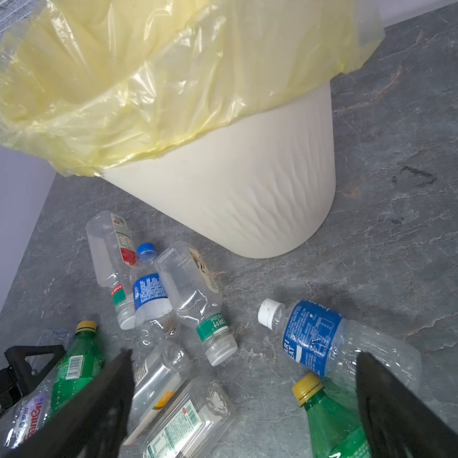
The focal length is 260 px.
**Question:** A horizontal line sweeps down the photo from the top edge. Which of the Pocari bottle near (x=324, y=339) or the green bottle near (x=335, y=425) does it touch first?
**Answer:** the Pocari bottle

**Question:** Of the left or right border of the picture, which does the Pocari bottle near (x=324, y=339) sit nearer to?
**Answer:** right

